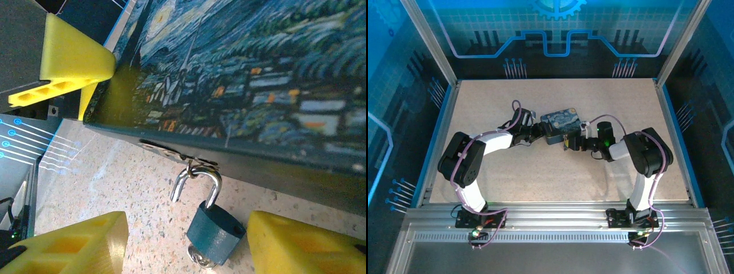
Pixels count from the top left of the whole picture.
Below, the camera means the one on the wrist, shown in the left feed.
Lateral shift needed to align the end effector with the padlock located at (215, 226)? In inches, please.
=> 0.5 in to the right
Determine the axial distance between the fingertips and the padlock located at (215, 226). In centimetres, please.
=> approx. 0.8 cm
